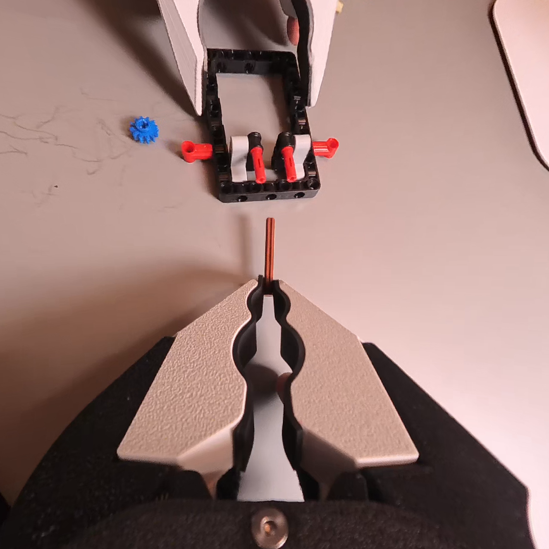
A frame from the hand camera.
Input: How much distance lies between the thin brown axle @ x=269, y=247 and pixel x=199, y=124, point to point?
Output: 86mm
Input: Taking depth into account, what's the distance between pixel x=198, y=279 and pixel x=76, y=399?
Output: 76mm
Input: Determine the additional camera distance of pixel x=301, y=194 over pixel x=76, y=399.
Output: 51mm
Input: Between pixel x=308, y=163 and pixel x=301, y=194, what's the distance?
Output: 17mm
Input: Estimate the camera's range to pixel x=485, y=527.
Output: 49mm
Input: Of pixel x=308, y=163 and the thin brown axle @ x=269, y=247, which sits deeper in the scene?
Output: Pixel x=308, y=163
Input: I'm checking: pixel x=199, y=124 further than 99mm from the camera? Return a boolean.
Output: True
